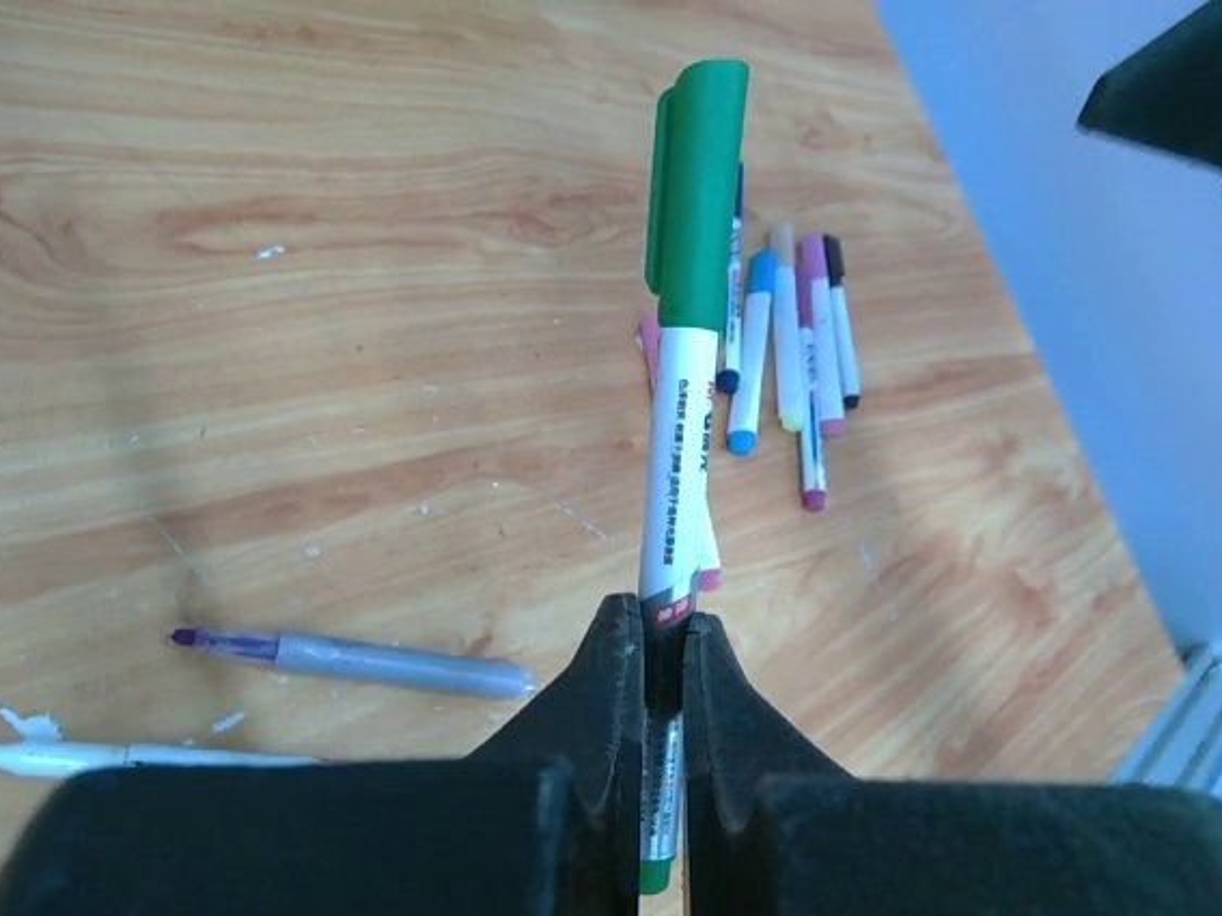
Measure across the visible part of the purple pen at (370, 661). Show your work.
True size ~ 10.5 cm
Edge pixels: (170, 637), (532, 682)
Size in pixels = sqrt((532 - 170)**2 + (682 - 637)**2) = 365 px
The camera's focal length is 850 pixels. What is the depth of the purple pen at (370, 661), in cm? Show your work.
Distance from the camera = focal length * true size / size in pixels = 850 * 10.5 / 365 = 24.5 cm
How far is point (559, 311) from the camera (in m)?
0.346
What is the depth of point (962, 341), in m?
0.555
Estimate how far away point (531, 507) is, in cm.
30.7
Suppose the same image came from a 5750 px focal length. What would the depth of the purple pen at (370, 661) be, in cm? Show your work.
Distance from the camera = focal length * true size / size in pixels = 5750 * 10.5 / 365 = 165.4 cm
